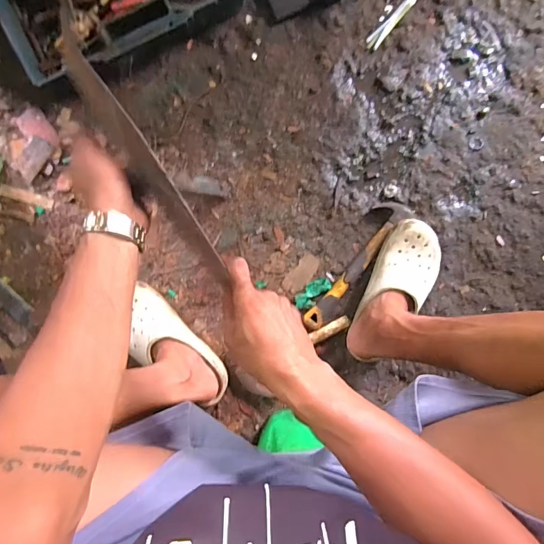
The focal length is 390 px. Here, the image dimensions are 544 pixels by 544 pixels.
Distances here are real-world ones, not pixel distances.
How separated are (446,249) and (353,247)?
0.567 ft

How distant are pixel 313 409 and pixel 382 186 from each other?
0.505 metres

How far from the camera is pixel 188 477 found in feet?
1.418

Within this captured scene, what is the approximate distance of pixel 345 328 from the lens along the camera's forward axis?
0.702 metres

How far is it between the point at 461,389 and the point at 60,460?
1.365ft

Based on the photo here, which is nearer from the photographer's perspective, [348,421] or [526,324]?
[348,421]

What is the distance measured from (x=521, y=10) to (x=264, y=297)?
30.36 inches

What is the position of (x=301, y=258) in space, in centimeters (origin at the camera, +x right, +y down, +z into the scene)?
(5.7, -2.5, 73.6)

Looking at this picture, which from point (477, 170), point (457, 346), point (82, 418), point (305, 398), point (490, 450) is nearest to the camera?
point (82, 418)

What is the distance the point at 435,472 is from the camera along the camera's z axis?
0.336 metres

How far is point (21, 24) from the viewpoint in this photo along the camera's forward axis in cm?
73.2

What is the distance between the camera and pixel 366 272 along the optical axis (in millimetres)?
722

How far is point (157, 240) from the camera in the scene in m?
0.751

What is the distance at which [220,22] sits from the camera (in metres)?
0.745

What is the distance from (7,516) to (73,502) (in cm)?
4.4

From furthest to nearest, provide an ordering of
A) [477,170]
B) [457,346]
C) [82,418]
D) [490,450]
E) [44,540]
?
[477,170] → [457,346] → [490,450] → [82,418] → [44,540]

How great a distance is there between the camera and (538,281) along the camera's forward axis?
0.689m

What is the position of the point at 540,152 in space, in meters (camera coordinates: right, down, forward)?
(0.495, -0.222, 0.698)

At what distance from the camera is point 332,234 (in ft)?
2.427

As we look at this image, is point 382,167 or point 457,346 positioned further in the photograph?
point 382,167

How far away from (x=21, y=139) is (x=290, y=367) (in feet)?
2.393

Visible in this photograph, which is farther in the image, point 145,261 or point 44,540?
point 145,261

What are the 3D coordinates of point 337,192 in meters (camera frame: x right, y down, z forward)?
(0.125, -0.150, 0.732)
